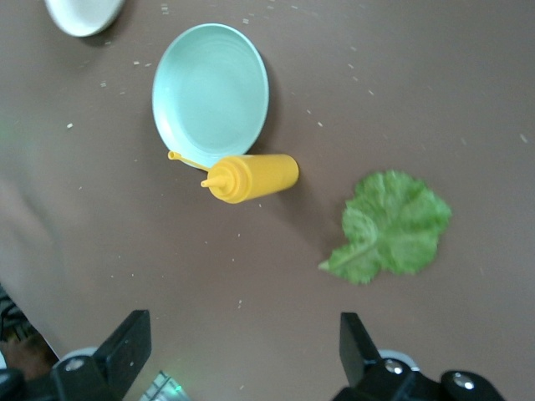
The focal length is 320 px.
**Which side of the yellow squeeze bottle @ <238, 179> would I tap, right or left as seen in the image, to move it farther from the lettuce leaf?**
right

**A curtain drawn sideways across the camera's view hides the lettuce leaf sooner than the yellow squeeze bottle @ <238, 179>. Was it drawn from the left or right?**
right

